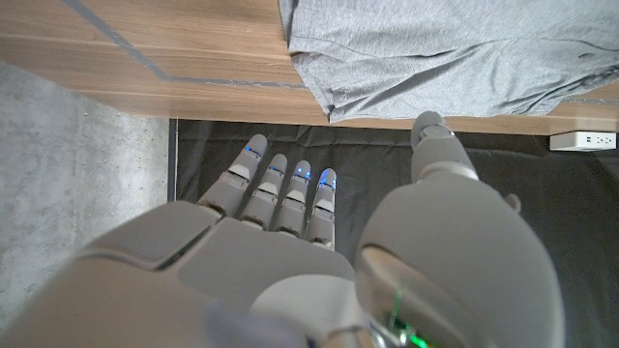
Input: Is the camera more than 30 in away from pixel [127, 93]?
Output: No.
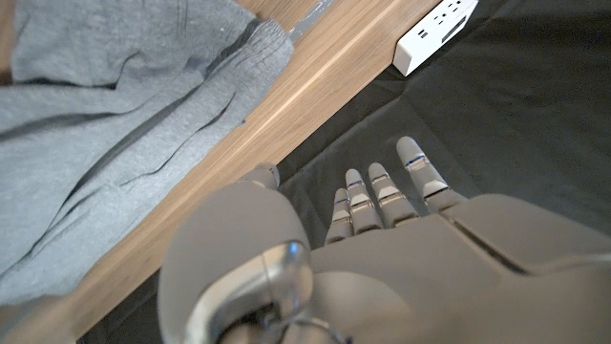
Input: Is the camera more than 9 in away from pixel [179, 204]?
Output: Yes.
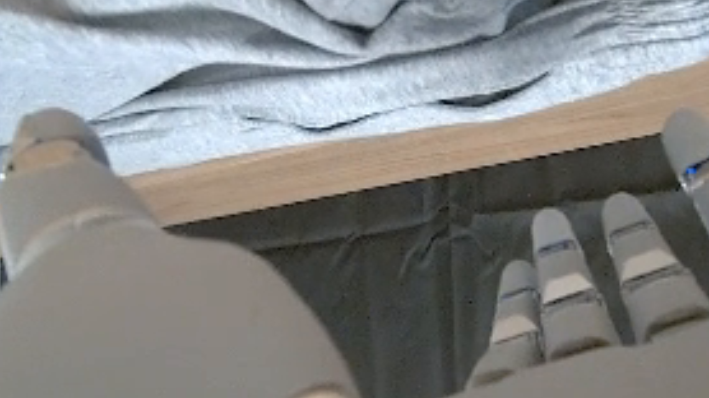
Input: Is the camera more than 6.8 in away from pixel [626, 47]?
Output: Yes.
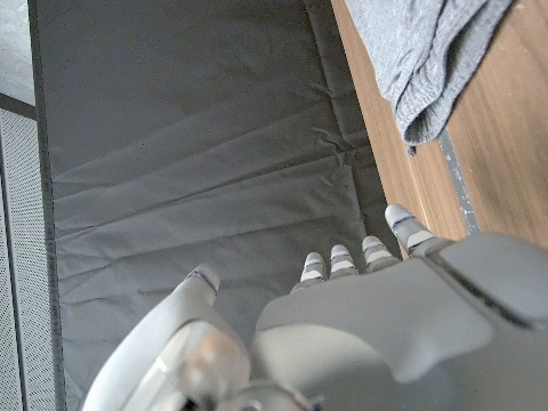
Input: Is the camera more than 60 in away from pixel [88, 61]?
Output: No.
